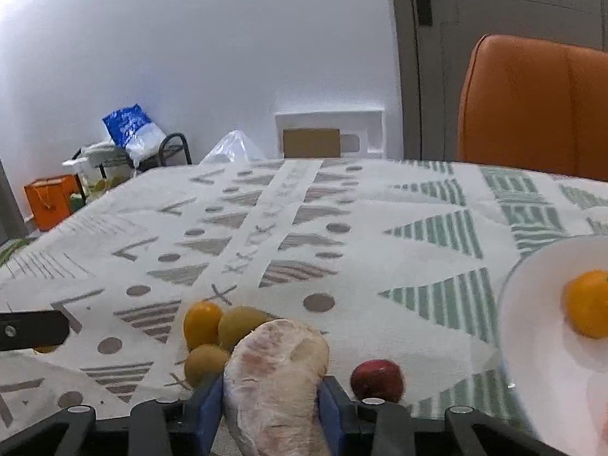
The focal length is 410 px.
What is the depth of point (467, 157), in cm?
52.7
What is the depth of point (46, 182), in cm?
215.6
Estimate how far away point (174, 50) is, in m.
1.600
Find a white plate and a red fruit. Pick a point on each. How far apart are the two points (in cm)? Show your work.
White plate: at (563, 374), depth ≈ 16.1 cm
Red fruit: at (375, 378), depth ≈ 17.2 cm
Offset in the image plane ≈ 9.9 cm
Depth offset = 17.2 − 16.1 = 1.1 cm
Distance = √(offset in the image plane² + depth offset²) = √(9.9² + 1.1²) = 10.0 cm
